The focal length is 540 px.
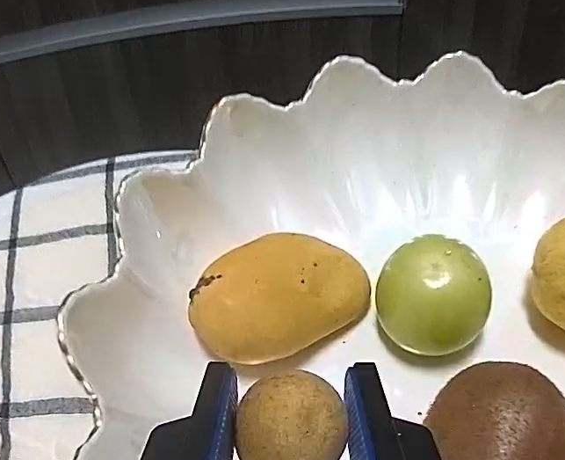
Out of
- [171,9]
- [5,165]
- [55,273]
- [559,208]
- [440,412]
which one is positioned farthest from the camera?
[5,165]

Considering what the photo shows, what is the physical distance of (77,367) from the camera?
16.4 cm

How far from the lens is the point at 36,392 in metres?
0.23

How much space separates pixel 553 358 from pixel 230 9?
0.55 m

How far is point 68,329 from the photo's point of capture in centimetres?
16.9

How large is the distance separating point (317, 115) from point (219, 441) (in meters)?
0.20

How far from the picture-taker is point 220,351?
204 millimetres

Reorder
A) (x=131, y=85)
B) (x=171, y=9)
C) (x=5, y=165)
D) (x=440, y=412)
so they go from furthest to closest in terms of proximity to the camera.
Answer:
(x=5, y=165), (x=131, y=85), (x=171, y=9), (x=440, y=412)

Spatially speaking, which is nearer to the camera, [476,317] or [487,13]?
[476,317]

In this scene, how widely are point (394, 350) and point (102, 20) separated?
57.4 centimetres

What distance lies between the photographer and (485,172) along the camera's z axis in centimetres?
27.0

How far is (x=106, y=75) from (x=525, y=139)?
22.28 inches

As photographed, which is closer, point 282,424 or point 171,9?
point 282,424

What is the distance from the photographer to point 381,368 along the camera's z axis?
219 mm

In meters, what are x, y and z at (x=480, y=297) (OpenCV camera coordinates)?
(0.078, 0.026, 0.202)

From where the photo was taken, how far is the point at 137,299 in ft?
0.66

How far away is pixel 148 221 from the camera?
0.706ft

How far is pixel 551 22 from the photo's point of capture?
64.9 centimetres

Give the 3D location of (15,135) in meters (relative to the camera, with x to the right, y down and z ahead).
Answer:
(-0.394, -0.141, 0.721)

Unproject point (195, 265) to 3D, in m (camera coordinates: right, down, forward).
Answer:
(-0.037, 0.015, 0.228)

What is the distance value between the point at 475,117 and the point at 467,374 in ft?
0.49

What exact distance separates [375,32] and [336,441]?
0.64m

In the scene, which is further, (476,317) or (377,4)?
(377,4)
